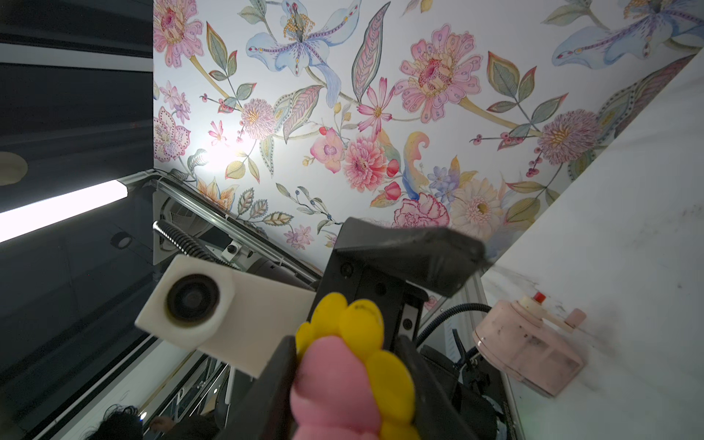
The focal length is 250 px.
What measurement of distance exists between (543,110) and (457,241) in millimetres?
519

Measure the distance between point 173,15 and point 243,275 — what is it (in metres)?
0.731

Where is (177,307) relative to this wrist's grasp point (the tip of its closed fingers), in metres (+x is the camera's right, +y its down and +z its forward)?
(-0.074, -0.008, 0.018)

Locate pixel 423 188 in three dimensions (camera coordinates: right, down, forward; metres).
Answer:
(0.181, -0.041, 0.555)

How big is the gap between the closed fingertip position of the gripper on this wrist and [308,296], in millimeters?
49

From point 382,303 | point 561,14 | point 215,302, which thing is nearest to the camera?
point 215,302

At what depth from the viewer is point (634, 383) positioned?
8.70 inches

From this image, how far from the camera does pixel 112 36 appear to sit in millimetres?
1809

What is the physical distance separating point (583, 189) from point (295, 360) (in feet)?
1.626

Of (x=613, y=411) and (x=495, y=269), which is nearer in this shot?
(x=613, y=411)

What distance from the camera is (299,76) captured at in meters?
0.543

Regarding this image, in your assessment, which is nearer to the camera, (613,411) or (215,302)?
(215,302)

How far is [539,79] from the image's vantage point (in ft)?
1.389

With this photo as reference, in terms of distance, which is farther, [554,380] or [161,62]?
[161,62]

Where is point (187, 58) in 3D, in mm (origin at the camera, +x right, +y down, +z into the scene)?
(-385, -348, 612)

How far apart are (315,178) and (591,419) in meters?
0.562

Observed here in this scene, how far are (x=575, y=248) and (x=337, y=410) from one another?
42.8cm

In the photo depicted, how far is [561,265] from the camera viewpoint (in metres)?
0.352

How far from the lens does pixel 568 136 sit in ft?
1.442

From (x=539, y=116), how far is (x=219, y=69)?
0.687m

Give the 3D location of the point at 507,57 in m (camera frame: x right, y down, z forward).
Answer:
(0.285, -0.243, 0.425)

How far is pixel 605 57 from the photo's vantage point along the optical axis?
15.30 inches

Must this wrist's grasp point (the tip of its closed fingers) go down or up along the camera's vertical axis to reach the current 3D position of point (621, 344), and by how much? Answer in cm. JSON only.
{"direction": "down", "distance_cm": 7.6}

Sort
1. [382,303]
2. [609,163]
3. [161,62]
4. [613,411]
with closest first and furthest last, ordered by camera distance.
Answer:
[382,303] → [613,411] → [609,163] → [161,62]

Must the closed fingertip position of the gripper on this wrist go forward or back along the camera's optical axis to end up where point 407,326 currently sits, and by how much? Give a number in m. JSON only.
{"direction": "forward", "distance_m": 0.049}

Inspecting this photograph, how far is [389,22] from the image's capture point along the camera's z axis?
455mm

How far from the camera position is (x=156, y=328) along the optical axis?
0.351 ft
